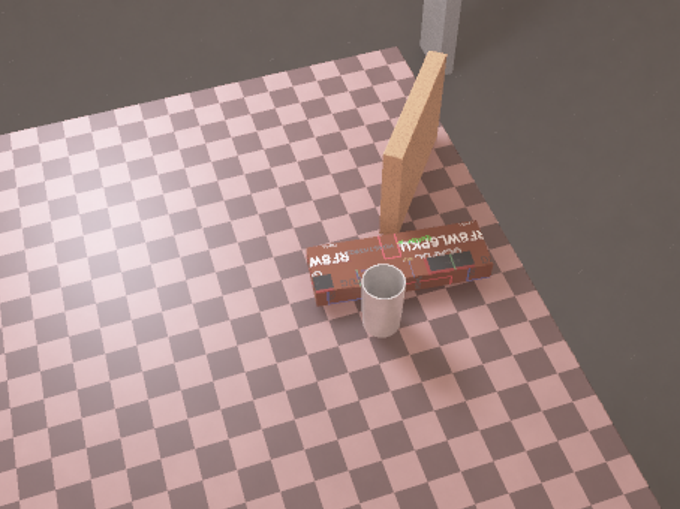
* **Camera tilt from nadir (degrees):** 37
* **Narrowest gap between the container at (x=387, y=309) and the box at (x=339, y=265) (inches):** 0.5
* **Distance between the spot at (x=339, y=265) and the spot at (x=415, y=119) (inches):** 8.0
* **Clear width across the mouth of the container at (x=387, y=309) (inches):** 1.9
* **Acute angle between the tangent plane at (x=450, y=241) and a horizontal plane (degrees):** 0
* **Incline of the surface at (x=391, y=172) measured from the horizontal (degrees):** 90
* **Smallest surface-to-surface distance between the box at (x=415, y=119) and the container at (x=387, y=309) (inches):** 4.3
